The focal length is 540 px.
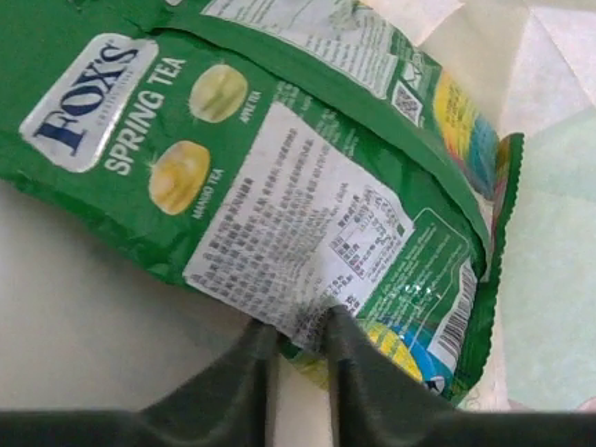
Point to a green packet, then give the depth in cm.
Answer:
[203,181], 12.7 cm

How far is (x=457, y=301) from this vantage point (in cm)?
16.7

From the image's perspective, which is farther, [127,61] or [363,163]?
[363,163]

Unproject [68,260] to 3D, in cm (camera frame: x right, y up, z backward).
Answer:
(-5.4, -0.9, -12.8)

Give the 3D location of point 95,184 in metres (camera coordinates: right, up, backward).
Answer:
(-0.043, 0.008, -0.116)

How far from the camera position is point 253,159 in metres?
0.13

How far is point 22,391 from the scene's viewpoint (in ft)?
0.38

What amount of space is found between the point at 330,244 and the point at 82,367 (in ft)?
0.22

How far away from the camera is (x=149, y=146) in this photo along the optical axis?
12.3 centimetres

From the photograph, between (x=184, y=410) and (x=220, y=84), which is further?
(x=220, y=84)

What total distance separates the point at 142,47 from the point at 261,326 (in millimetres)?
71

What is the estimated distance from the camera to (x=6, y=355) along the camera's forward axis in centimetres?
11.5

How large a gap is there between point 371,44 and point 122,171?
9.2 cm

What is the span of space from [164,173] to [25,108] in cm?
3.1

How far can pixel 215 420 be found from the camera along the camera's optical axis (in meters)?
0.07

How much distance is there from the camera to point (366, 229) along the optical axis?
14.6cm

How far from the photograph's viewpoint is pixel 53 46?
122 millimetres

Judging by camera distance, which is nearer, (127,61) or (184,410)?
(184,410)
